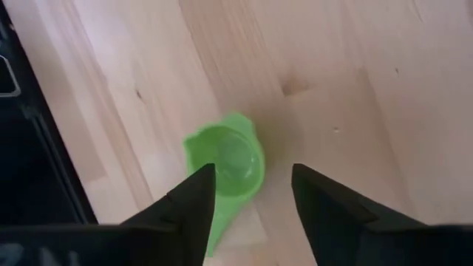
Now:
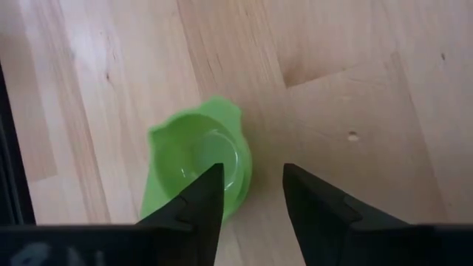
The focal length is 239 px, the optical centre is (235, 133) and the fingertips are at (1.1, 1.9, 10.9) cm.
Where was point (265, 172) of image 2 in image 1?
[274, 161]
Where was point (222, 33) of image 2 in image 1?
[229, 55]
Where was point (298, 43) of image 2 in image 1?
[290, 62]
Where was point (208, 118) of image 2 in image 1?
[229, 128]
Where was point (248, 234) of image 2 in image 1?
[269, 210]
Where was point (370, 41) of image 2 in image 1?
[344, 60]
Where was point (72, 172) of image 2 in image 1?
[118, 172]
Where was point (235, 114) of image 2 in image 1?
[249, 125]
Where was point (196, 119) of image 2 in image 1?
[220, 129]
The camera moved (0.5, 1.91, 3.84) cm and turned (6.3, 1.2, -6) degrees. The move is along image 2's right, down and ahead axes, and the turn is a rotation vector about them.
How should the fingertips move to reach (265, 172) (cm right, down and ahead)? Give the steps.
Same point in image 1: (274, 161)
Lens distortion: small
With the camera's turn undone = (274, 161) rotated by (-6.3, -1.2, 6) degrees = (265, 192)
Disparity in y = 192 − 172 = 20 px
Pixels from centre = 192 − 133 = 59 px
Depth = (focal length × move down − pixels from centre × move ahead) / disparity = (239 × 1.91 − 59 × 3.84) / 20 = (456.49 − 226.56) / 20 = 229.93 / 20 = 11.5 cm
Right of the camera = (x − centre x) × depth / focal length = (265 − 235) × 11.5 / 239 = 1.4 cm
Down from the camera = (y − centre y) × depth / focal length = (172 − 133) × 11.5 / 239 = 1.9 cm
From the fingertips = (right, down, depth) − fingertips = (1.4, 1.9, 11.5) − (1.1, 1.9, 10.9) = (0.3, 0.0, 0.6) cm
Between the fingers? yes
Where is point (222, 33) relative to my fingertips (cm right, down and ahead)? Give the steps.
Same point in image 1: (229, 55)
Lens distortion: small
With the camera's turn undone = (229, 55) rotated by (-6.3, -1.2, 6) degrees = (231, 83)
Disparity in y = 83 − 33 = 50 px
Pixels from centre = 83 − 133 = -50 px
Depth = (focal length × move down − pixels from centre × move ahead) / disparity = (239 × 1.91 − (-50) × 3.84) / 50 = (456.49 − (-192)) / 50 = 648.49 / 50 = 13.0 cm
Right of the camera = (x − centre x) × depth / focal length = (222 − 235) × 13.0 / 239 = -0.7 cm
Down from the camera = (y − centre y) × depth / focal length = (33 − 133) × 13.0 / 239 = -5.4 cm
From the fingertips = (right, down, depth) − fingertips = (-0.7, -5.4, 13.0) − (1.1, 1.9, 10.9) = (-1.8, -7.3, 2.1) cm
Between the fingers? no
